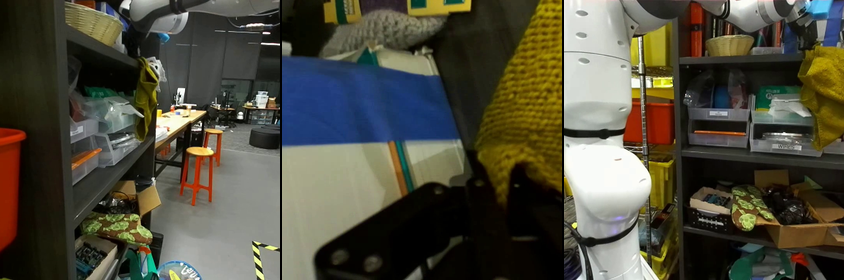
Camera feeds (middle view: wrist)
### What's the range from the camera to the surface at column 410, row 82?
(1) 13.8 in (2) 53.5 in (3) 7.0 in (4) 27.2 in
3

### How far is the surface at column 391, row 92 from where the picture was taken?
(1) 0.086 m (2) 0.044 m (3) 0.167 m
3

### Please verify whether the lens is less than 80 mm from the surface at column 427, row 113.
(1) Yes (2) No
2

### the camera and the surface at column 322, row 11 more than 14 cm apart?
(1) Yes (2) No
1

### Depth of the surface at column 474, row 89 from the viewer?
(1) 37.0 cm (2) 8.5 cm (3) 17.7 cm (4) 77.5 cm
3

